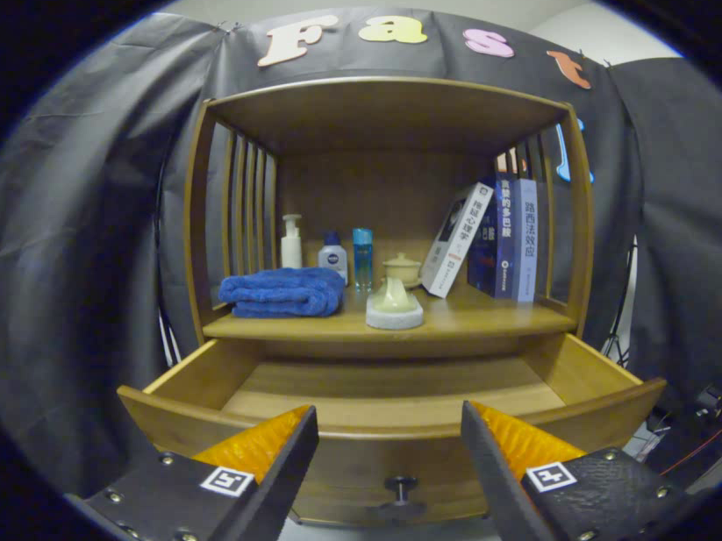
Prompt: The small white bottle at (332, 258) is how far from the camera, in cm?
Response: about 60.4 cm

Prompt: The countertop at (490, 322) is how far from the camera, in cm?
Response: about 34.9 cm

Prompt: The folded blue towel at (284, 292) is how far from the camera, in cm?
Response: about 38.3 cm

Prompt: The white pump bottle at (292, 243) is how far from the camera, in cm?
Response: about 60.3 cm

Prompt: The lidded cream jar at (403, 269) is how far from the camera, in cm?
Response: about 56.3 cm

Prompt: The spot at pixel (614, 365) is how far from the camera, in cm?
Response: about 21.0 cm

